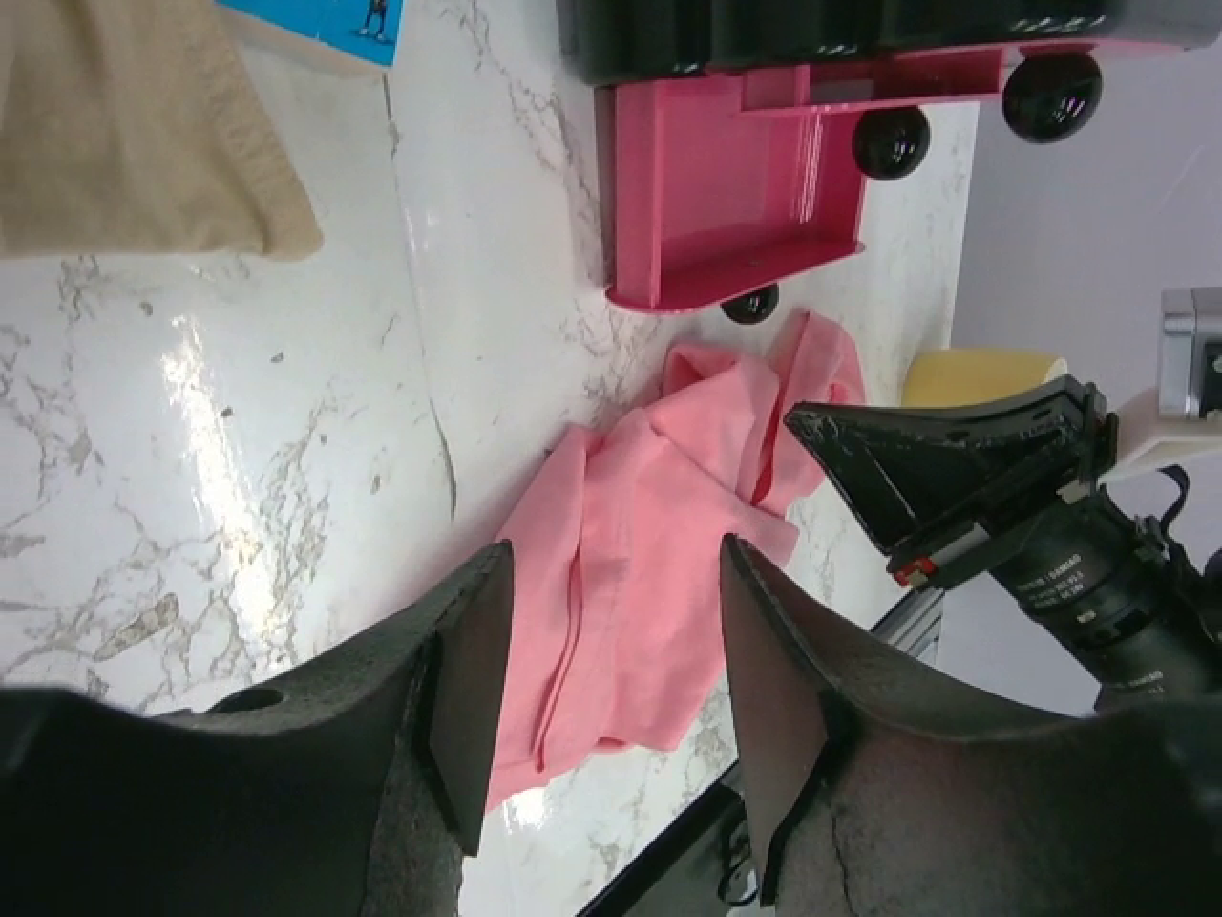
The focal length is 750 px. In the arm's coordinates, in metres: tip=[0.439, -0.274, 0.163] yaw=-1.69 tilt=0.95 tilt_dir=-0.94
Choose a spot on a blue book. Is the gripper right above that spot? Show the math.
Blue book: at (358, 29)
Spot straight below the gripper: (296, 428)
Offset right in the image ≈ 0.015 m
Offset up in the image ≈ 0.116 m
Image right, in the arm's axes = (cos(yaw), sin(yaw)) = (cos(-1.69), sin(-1.69)) = (-0.119, -0.993)
Image up, in the arm's axes = (-sin(yaw), cos(yaw)) = (0.993, -0.119)
Move = offset right × image right + offset up × image up = 0.015 × (-0.119, -0.993) + 0.116 × (0.993, -0.119) = (0.113, -0.029) m
Goal = tip + move = (0.439, -0.274) + (0.113, -0.029) = (0.552, -0.303) m
Distance to move = √(0.113² + (-0.029)²) = 0.117 m
Lined up (within 0.02 m)? 0.117 ≥ 0.02, so no
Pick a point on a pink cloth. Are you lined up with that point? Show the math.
Pink cloth: at (617, 660)
Spot straight below the gripper: (296, 428)
Offset right in the image ≈ 0.131 m
Offset up in the image ≈ -0.136 m
Image right, in the arm's axes = (cos(yaw), sin(yaw)) = (cos(-1.69), sin(-1.69)) = (-0.119, -0.993)
Image up, in the arm's axes = (-sin(yaw), cos(yaw)) = (0.993, -0.119)
Move = offset right × image right + offset up × image up = 0.131 × (-0.119, -0.993) + (-0.136) × (0.993, -0.119) = (-0.151, -0.114) m
Goal = tip + move = (0.439, -0.274) + (-0.151, -0.114) = (0.288, -0.388) m
Distance to move = √((-0.151)² + (-0.114)²) = 0.189 m
Lined up (within 0.02 m)? 0.189 ≥ 0.02, so no
